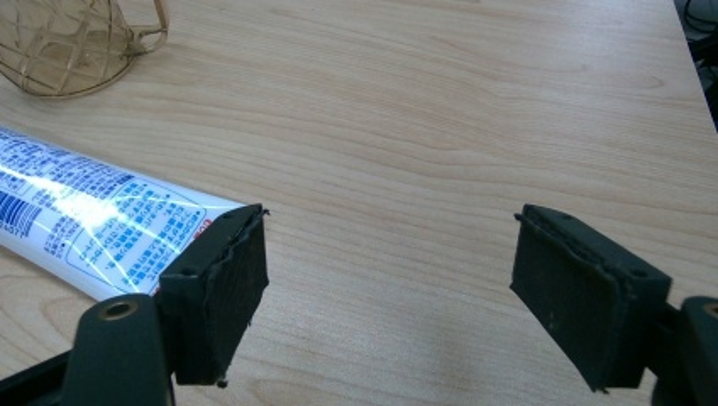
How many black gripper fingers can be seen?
There are two black gripper fingers.
What distance separates the toothpaste tube at (x=92, y=225) from the camera? Roughly is fine. Write numbers in words.
Thirteen centimetres.
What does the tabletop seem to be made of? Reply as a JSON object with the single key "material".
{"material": "wood or wood-look laminate"}
The spot at (x=646, y=259) vs the spot at (x=556, y=323): is the first one nearer the camera? True or false?
False.
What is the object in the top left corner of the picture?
It is a see-through, brownish cup or jug with a handle.
